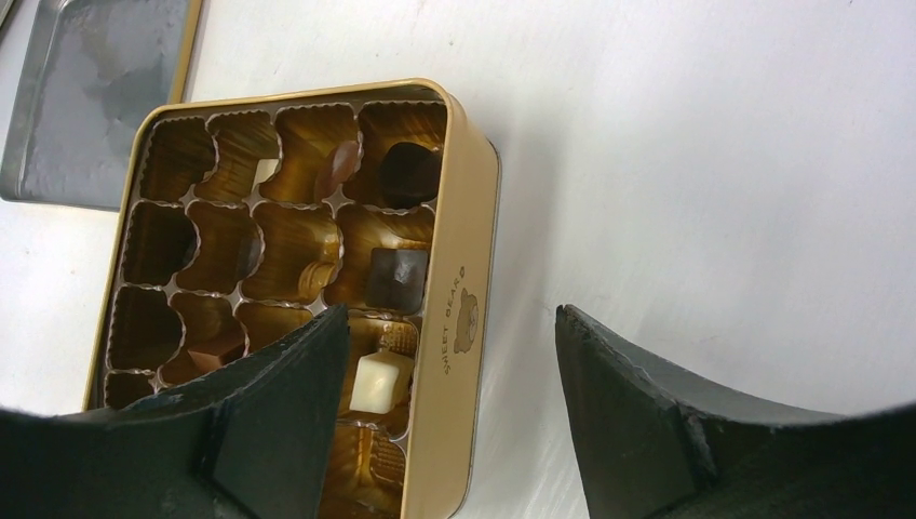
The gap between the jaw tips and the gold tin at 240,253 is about 143 mm.
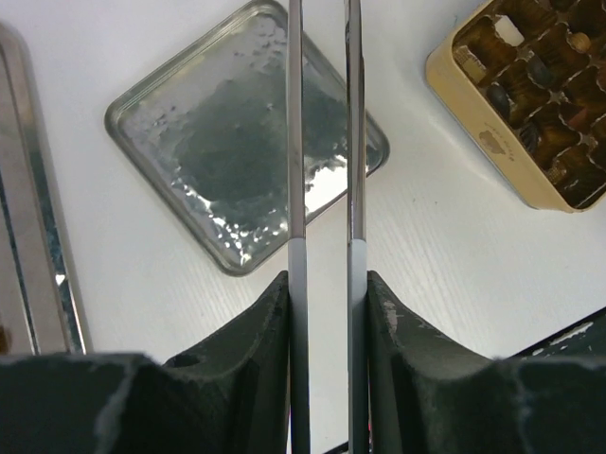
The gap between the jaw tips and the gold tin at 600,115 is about 330 mm.
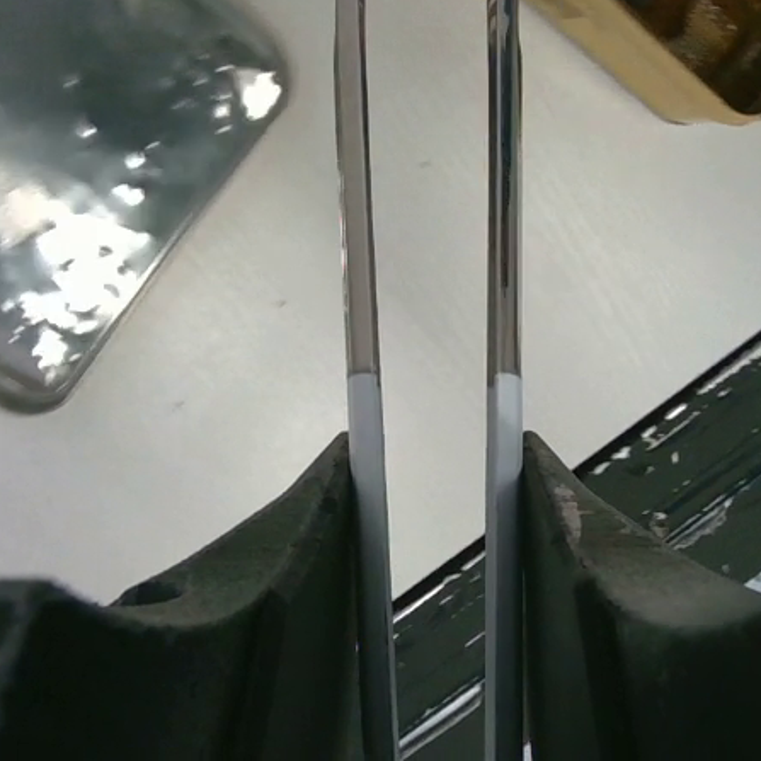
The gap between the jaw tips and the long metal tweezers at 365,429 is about 26 mm.
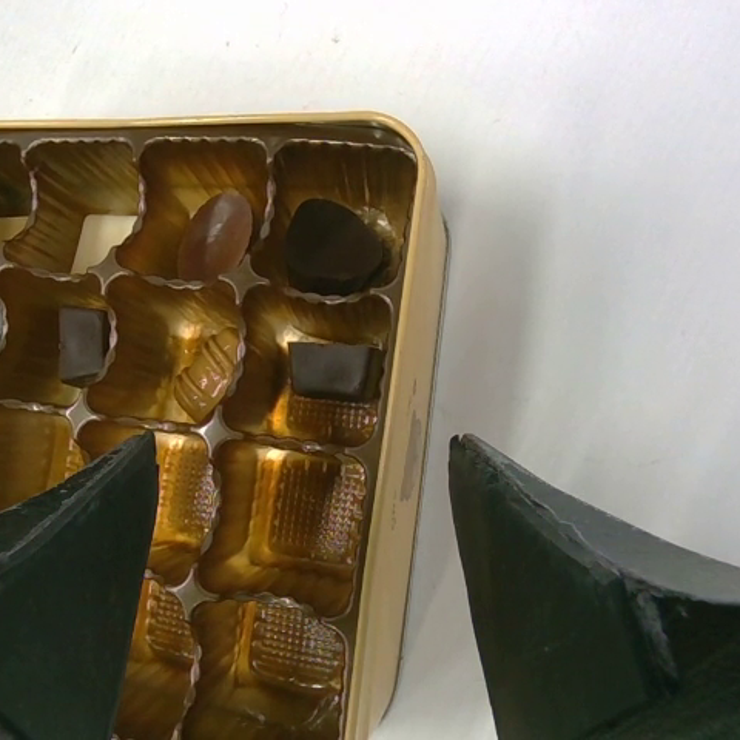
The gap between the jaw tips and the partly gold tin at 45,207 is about 135 mm.
